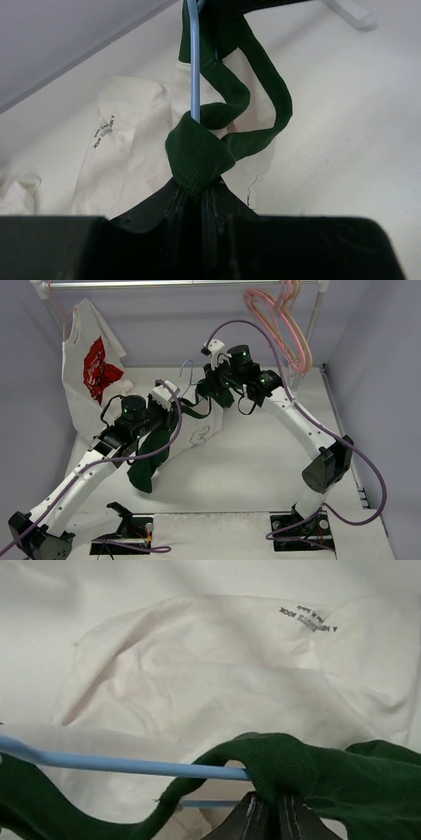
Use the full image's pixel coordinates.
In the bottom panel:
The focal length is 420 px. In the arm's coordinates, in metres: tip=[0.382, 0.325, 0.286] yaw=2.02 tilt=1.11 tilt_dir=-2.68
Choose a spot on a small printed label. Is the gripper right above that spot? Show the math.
Small printed label: pixel (304, 613)
Going straight down, the gripper lands at: (273, 801)
Gap right in the picture ~ 0.025 m
Gap up in the picture ~ 0.231 m
Picture right, in the arm's axes = (cos(yaw), sin(yaw)) = (cos(2.02), sin(2.02)) = (-0.434, 0.901)
Picture up, in the arm's axes = (-sin(yaw), cos(yaw)) = (-0.901, -0.434)
Move = gap right * picture right + gap up * picture up = 0.025 * (-0.434, 0.901) + 0.231 * (-0.901, -0.434) = (-0.219, -0.078) m
Target = tip + move = (0.382, 0.325) + (-0.219, -0.078) = (0.163, 0.247) m
Length of the move = sqrt((-0.219)**2 + (-0.078)**2) = 0.232 m
Lined up (within 0.02 m)? 0.232 >= 0.02, so no
